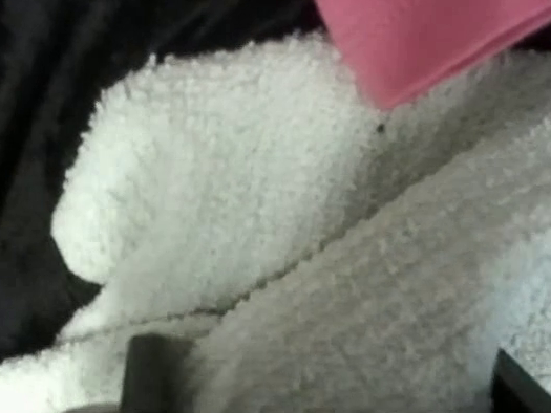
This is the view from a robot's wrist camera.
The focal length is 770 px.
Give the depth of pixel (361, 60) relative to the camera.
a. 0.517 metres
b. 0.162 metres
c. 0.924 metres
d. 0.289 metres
b.
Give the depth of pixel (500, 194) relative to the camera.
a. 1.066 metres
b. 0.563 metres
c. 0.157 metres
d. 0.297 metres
c.
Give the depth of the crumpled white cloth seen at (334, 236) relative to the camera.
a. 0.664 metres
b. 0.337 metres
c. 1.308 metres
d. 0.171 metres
d.
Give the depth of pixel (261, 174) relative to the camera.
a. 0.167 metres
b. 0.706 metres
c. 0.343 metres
a.
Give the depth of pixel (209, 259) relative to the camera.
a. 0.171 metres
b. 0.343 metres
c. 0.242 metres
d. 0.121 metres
a.
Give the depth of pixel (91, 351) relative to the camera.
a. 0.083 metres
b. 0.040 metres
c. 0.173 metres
c.
